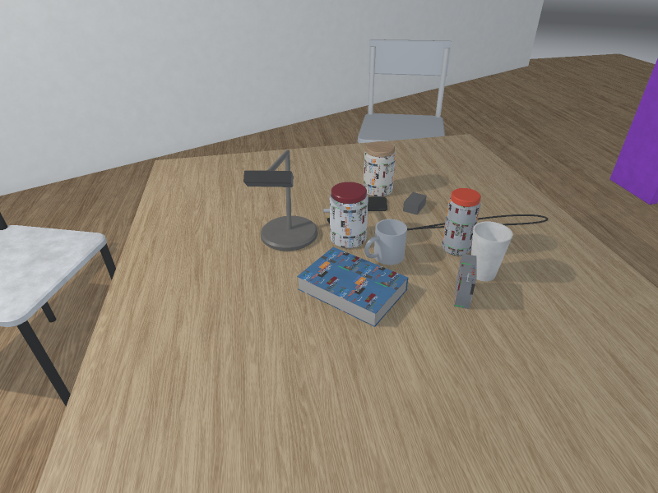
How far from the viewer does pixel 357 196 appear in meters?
0.967

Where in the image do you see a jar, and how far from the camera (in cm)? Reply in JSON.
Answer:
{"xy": [348, 214], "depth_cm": 98.2}

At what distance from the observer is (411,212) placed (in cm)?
116.9

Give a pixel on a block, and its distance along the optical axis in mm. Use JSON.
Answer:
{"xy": [414, 203], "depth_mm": 1158}

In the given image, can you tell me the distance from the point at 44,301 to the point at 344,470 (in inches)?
42.48

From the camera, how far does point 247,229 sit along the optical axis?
3.668 feet

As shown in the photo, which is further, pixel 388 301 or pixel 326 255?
pixel 326 255

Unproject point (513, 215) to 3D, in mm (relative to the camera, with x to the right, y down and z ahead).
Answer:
(488, -82, 1148)

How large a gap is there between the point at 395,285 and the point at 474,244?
0.625 feet

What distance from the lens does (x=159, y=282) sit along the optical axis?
0.951 metres

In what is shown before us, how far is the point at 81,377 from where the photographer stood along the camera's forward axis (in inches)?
29.34

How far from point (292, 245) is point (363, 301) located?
0.885 ft

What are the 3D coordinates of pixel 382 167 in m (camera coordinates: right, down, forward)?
(0.147, -0.217, 1.188)

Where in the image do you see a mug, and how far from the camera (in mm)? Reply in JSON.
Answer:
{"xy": [388, 244], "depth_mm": 956}

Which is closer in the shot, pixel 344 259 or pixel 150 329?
pixel 150 329

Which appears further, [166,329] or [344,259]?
[344,259]

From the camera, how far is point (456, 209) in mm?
945

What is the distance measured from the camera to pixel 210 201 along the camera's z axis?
1.241 metres

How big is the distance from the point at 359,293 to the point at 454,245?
282 mm

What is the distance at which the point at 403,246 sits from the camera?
975 mm
